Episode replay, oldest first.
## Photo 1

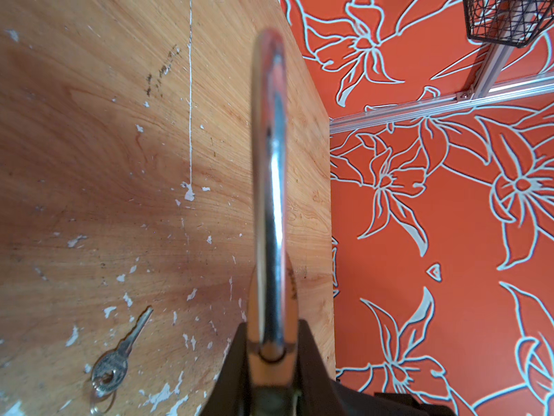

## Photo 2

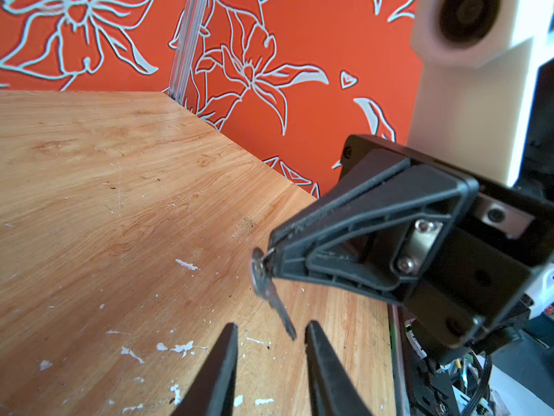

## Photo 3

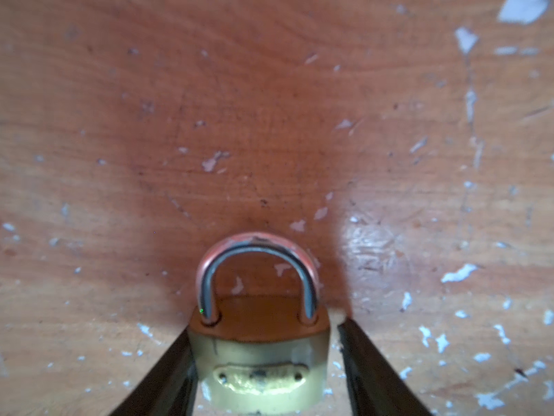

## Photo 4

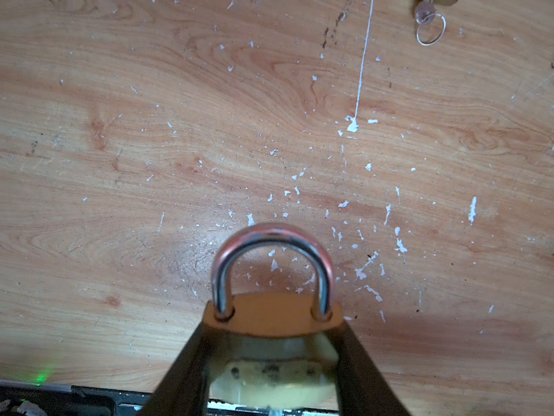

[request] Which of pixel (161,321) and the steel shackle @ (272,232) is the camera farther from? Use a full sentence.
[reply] Ranking pixel (161,321) and the steel shackle @ (272,232) by depth, the farther comes out as pixel (161,321).
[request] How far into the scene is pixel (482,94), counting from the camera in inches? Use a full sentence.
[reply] Measured from the camera, pixel (482,94) is 9.6 inches away.
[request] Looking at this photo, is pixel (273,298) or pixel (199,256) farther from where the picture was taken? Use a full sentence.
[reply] Given pixel (273,298) and pixel (199,256), the farther one from the lens is pixel (199,256).
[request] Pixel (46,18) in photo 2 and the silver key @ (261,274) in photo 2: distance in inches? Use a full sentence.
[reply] The distance of pixel (46,18) in photo 2 from the silver key @ (261,274) in photo 2 is about 22.9 inches.
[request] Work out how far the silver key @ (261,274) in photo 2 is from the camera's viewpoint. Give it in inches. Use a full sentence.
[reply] The silver key @ (261,274) in photo 2 lies at roughly 3.5 inches from the camera.
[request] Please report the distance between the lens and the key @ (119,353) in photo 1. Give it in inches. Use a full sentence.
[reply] The key @ (119,353) in photo 1 appears at a camera distance of 5.4 inches.
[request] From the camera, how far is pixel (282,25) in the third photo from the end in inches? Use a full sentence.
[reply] Relative to the camera, pixel (282,25) in the third photo from the end sits at a depth of 22.0 inches.
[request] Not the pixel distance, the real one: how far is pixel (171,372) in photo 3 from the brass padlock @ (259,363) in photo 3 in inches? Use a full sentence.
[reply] Taking depth into account, pixel (171,372) in photo 3 and the brass padlock @ (259,363) in photo 3 are 1.0 inches apart.
